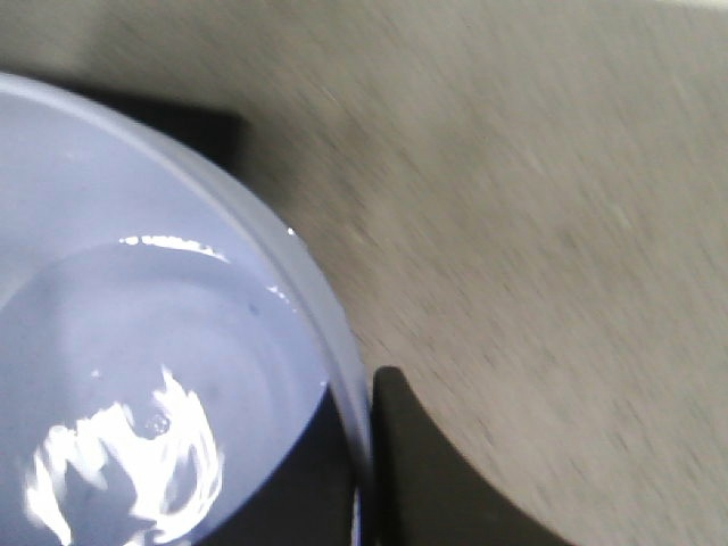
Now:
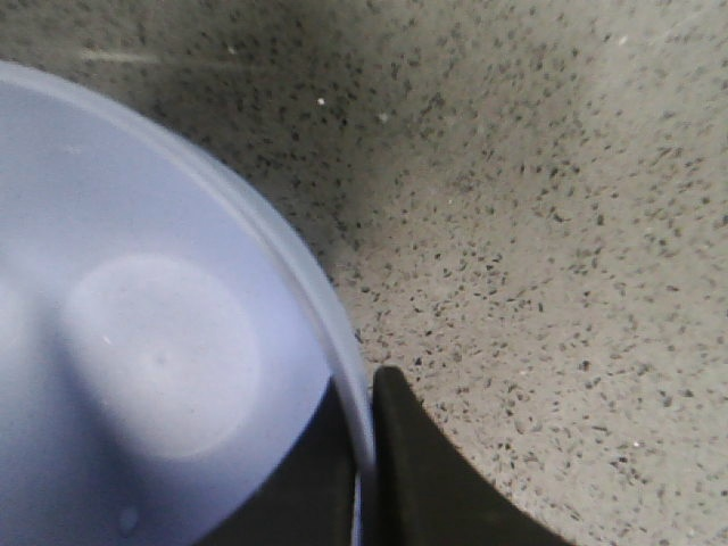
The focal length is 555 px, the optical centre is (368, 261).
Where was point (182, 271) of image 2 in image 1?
hidden
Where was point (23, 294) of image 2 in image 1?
hidden
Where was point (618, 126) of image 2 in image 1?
[664, 390]
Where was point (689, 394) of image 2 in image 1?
out of view
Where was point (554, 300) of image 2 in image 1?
[619, 498]
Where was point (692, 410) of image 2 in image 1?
out of view
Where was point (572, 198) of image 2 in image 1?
[633, 432]
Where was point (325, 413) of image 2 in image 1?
on the gripper
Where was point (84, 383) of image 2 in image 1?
hidden
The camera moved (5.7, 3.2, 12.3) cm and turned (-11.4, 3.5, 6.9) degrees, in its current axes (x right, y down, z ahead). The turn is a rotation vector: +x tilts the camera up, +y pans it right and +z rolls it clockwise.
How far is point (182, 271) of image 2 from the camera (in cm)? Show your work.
Match in image 1: hidden, so can't triangulate
Estimated depth ≈ 14.6 cm
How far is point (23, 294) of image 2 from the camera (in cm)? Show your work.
Match in image 1: hidden, so can't triangulate
Estimated depth ≈ 14.3 cm
